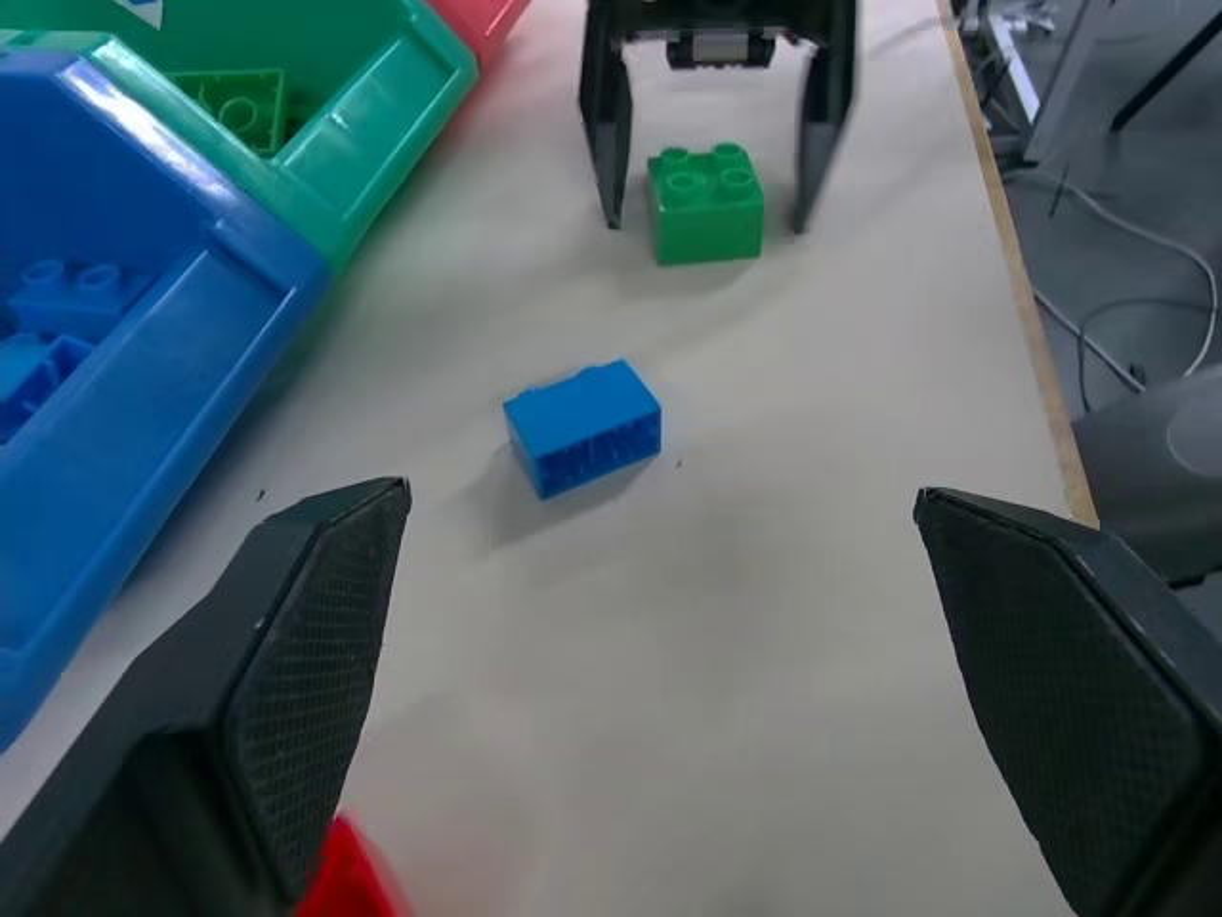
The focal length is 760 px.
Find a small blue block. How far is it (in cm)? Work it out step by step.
Location: (579, 428)
Edge pixels: (516, 453), (653, 396)
Span in the image = √((653 - 516)² + (453 - 396)²) = 148 px
True span ≈ 3.4 cm
Distance from the camera = focal length · true span / span in the image = 760 · 3.4 / 148 = 17.5 cm
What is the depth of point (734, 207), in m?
0.222
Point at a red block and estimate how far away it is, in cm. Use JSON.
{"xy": [354, 887], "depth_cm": 10.6}
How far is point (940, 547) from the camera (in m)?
0.097
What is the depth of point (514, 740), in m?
0.140
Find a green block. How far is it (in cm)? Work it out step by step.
Location: (707, 195)
Edge pixels: (652, 207), (763, 199)
Span in the image = √((763 - 652)² + (207 - 199)²) = 111 px
True span ≈ 3.3 cm
Distance from the camera = focal length · true span / span in the image = 760 · 3.3 / 111 = 22.6 cm
